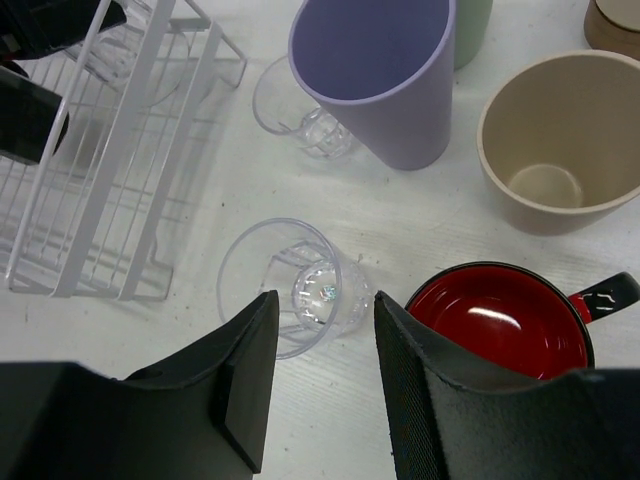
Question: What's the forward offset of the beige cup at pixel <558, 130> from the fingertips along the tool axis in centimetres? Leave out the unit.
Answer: 11.7

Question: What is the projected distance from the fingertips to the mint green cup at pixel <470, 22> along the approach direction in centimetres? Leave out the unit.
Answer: 19.3

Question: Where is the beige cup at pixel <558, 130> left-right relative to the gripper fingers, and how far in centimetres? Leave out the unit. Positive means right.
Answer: 13.7

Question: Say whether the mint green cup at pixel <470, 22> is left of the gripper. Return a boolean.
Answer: False

